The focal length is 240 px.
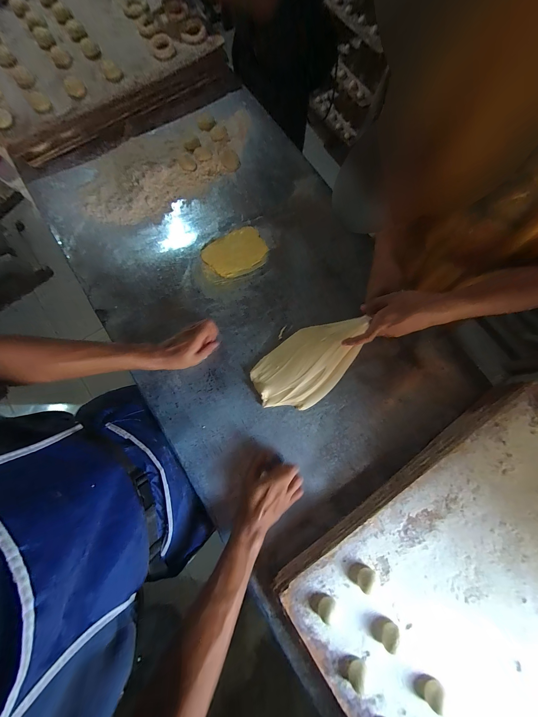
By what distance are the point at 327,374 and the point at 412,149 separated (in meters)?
0.487

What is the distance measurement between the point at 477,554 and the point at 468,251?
1.780ft

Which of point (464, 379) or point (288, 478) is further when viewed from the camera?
point (464, 379)

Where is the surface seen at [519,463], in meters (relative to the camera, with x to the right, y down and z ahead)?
(0.450, 0.189, 0.431)

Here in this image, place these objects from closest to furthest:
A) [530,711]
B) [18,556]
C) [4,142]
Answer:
1. [18,556]
2. [530,711]
3. [4,142]

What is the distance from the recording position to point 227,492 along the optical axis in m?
0.464

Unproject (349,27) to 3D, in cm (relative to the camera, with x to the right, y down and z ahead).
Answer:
(44.9, -184.0, 133.2)

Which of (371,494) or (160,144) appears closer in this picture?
(371,494)

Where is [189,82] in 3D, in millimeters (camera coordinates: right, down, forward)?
(-218, -760, 659)

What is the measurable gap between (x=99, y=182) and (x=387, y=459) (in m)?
0.943

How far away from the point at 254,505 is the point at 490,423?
451mm

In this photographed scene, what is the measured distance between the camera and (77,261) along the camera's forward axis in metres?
0.564

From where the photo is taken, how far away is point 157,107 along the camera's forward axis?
2.150ft

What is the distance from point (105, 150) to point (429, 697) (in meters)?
1.299

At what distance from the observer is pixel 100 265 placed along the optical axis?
0.555 meters

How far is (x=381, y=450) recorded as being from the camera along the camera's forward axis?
47.3 centimetres

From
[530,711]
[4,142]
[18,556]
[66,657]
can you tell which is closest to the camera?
[18,556]

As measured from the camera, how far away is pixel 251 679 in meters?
0.808

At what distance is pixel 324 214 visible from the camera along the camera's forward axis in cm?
58.0

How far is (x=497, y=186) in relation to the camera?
40.0cm

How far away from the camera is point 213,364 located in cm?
51.3

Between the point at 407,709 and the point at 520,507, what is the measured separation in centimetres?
35.4

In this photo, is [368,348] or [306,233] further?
[306,233]
